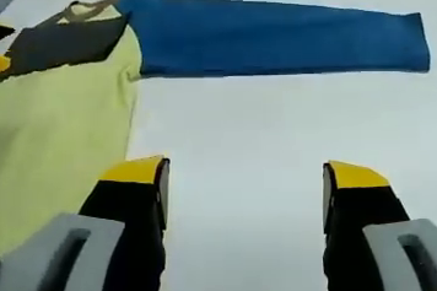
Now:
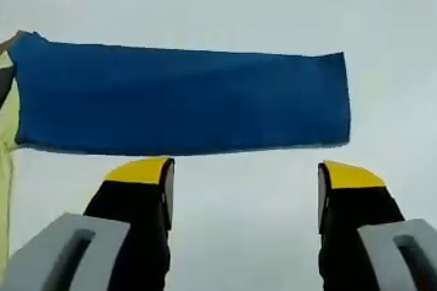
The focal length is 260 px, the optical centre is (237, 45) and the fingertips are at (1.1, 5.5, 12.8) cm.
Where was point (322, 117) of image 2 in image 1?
[407, 52]
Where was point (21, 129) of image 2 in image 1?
[145, 63]
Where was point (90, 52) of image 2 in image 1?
[208, 4]
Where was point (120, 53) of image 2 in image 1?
[236, 6]
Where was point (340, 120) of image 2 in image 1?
[422, 54]
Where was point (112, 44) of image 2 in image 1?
out of view
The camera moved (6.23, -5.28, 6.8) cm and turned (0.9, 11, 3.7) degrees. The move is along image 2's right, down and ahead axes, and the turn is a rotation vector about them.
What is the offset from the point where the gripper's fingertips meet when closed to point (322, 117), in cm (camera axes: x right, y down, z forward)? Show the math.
In image 1: (407, 52)
Lens distortion: noticeable, but triangulation still works here
Corrected for the turn = (407, 52) rotated by (-0.9, -11, -3.7) degrees = (343, 47)
Shift in y = 47 − 117 = -70 px
Pixels from centre = 47 − 45 = 2 px
Depth = (focal length × move down − pixels from centre × move ahead) ÷ shift = (260 × (-5.28) − 2 × 6.8) ÷ (-70) = (-1372.8 − 13.6) ÷ (-70) = -1386.4 ÷ (-70) = 19.8 cm
Right of the camera ≈ 6.9 cm
Down from the camera ≈ 5.8 cm
From the fingertips = (right, down, depth) − fingertips = (6.9, 5.8, 19.8) − (1.1, 5.5, 12.8) = (5.8, 0.3, 7.0) cm
If I closed now, would that point be between the fingertips? no
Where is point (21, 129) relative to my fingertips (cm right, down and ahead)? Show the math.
In image 1: (145, 63)
Lens distortion: too large to triangulate
Estimated depth ≈ 18.1 cm
Right of the camera ≈ -21.4 cm
Down from the camera ≈ 8.3 cm
From the fingertips = (right, down, depth) − fingertips = (-21.4, 8.3, 18.1) − (1.1, 5.5, 12.8) = (-22.5, 2.8, 5.3) cm
If I closed now, would that point be between the fingertips? no
